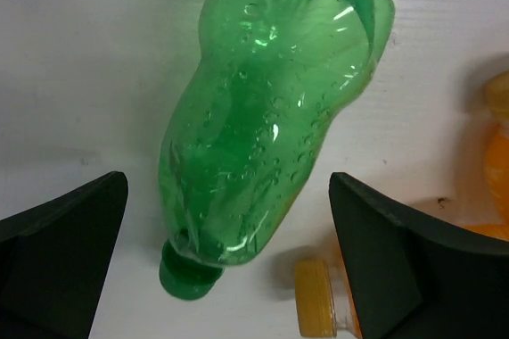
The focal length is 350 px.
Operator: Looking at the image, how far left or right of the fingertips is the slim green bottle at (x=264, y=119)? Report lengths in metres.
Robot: 0.013 metres to the right
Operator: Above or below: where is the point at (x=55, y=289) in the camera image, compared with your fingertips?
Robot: below
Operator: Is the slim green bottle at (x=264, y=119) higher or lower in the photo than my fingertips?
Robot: higher
